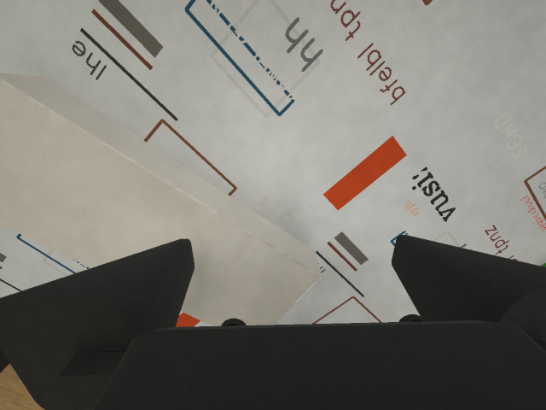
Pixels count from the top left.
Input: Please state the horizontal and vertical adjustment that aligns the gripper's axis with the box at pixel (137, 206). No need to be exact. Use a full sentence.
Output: Depth aside, aligning with the box needs a move of 0.07 m to the left and 0.01 m up.
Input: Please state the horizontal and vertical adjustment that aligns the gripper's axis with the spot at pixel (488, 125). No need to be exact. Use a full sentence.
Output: Depth aside, aligning with the spot at pixel (488, 125) needs a move of 0.10 m to the right and 0.05 m up.
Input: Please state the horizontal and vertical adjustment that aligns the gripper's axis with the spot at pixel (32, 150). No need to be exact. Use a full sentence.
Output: Depth aside, aligning with the spot at pixel (32, 150) needs a move of 0.11 m to the left and 0.04 m up.
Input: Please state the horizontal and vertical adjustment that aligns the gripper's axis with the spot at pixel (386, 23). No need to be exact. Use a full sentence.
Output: Depth aside, aligning with the spot at pixel (386, 23) needs a move of 0.04 m to the right and 0.09 m up.
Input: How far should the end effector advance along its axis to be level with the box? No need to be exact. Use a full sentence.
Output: In the pointing direction, the distance still to close between the jaws and the box is 0.02 m.
